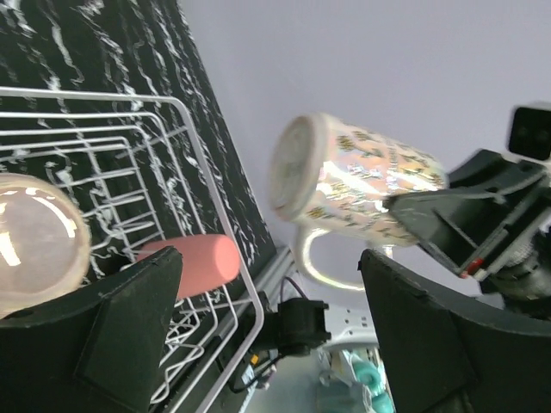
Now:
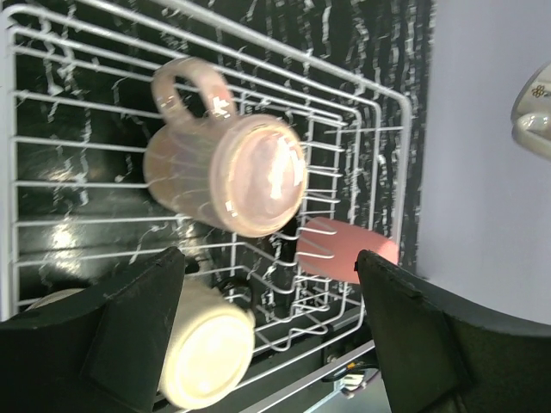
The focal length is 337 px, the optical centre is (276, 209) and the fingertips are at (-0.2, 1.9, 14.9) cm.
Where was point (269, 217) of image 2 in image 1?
[34, 290]
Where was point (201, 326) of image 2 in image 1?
out of view
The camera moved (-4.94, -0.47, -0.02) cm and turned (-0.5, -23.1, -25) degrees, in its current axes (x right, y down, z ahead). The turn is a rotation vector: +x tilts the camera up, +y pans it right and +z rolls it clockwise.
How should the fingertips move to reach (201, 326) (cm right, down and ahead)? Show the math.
Same point in image 1: out of view, so can't triangulate
Depth ~ 24.4 cm
Right of the camera = (x - centre x) * depth / focal length = (201 - 276) * 24.4 / 337 = -5.4 cm
Down from the camera = (y - centre y) * depth / focal length = (326 - 209) * 24.4 / 337 = 8.5 cm
Offset = (right, down, depth) - fingertips = (-5.4, 8.5, 24.4) - (-0.2, 1.9, 14.9) = (-5.2, 6.6, 9.5) cm
Is that point where the fingertips would close? no
